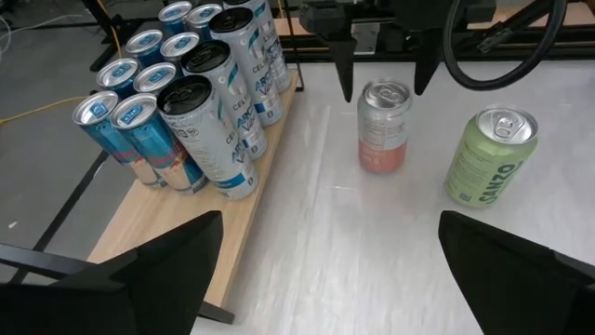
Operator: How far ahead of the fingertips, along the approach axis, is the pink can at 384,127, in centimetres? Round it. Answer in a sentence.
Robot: Moving straight along its axis, the tool tip reaches the level of the pink can at 384,127 after 25 cm.
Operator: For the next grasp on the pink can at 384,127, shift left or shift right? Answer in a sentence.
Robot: Relative to the end effector, the pink can at 384,127 falls on the right.
